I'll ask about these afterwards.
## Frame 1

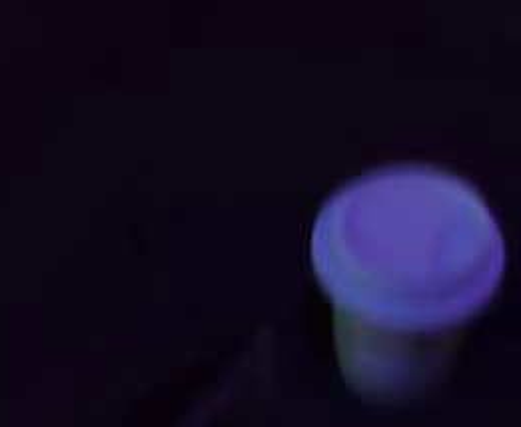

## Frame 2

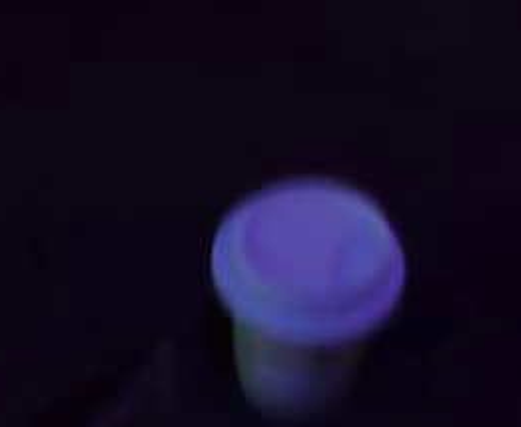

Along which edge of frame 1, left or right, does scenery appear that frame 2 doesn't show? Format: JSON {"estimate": "left"}
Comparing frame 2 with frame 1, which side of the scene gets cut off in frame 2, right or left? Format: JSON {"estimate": "left"}
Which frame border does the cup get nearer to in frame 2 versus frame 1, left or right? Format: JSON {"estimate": "left"}
